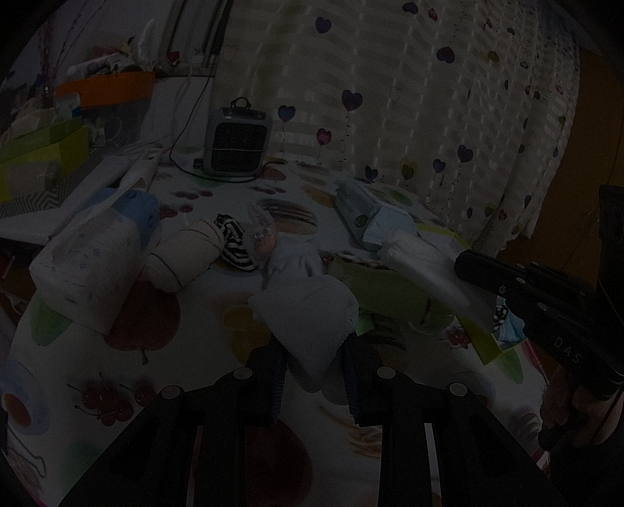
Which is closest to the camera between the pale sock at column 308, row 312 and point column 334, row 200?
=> The pale sock at column 308, row 312
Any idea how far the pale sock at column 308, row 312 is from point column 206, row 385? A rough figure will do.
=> About 5 inches
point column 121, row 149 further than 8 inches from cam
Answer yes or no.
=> Yes
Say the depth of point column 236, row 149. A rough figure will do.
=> About 15 inches
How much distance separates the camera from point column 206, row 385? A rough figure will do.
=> About 6 inches
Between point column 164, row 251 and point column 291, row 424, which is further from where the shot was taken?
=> Point column 164, row 251
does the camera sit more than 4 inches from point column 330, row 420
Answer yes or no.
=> Yes
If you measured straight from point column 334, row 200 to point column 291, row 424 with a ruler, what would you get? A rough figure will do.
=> About 16 inches
